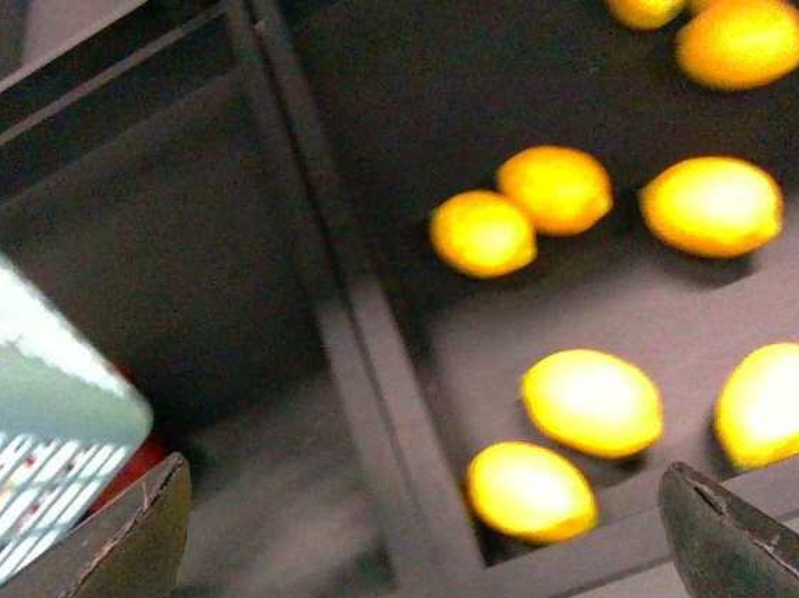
Where does the lemon at (525, 491) sit relative to the end effector, in its frame, along all three axes?
Answer: I'd say 0.075 m right, 0.161 m down and 0.164 m forward.
